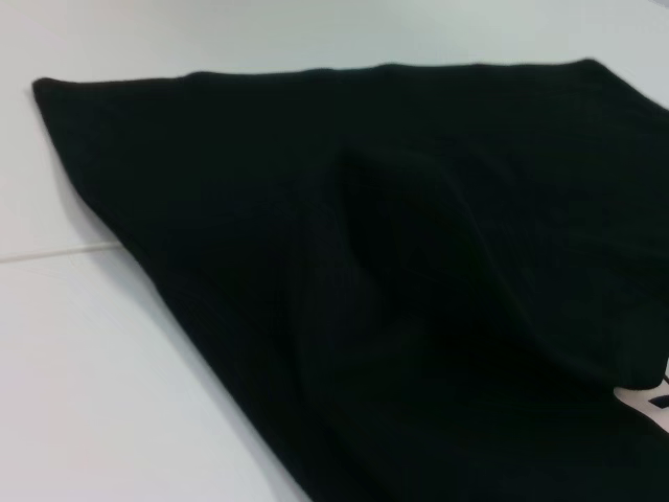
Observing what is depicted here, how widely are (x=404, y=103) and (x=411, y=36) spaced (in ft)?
0.513

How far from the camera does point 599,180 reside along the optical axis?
1.463 ft

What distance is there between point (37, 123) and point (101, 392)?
0.208m

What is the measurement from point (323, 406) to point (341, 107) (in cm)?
27.0

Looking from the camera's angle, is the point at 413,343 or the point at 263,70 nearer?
the point at 413,343

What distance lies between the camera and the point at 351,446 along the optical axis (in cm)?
23.8

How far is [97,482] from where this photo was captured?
21.6cm

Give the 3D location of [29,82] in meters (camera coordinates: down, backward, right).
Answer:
(-0.112, -0.416, -0.192)

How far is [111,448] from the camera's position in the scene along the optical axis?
226 millimetres

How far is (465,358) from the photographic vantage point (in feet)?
0.959

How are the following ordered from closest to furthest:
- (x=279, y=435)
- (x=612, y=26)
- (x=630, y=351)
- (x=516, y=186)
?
(x=279, y=435) < (x=630, y=351) < (x=516, y=186) < (x=612, y=26)

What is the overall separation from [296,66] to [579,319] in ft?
0.974

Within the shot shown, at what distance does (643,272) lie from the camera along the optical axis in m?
0.366

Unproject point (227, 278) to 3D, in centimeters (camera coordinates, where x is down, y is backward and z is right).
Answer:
(1.1, -30.2, -4.7)

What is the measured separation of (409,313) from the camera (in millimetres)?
304

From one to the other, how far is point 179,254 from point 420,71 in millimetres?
311

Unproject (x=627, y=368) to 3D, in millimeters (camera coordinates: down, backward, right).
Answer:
(54, -303, 141)

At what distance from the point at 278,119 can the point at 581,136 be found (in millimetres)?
238

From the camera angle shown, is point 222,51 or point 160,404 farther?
point 222,51

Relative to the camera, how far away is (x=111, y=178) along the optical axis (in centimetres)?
34.6

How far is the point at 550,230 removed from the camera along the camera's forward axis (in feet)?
1.267

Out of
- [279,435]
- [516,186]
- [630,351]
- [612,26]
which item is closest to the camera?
[279,435]

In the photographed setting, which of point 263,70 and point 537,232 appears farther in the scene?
point 263,70
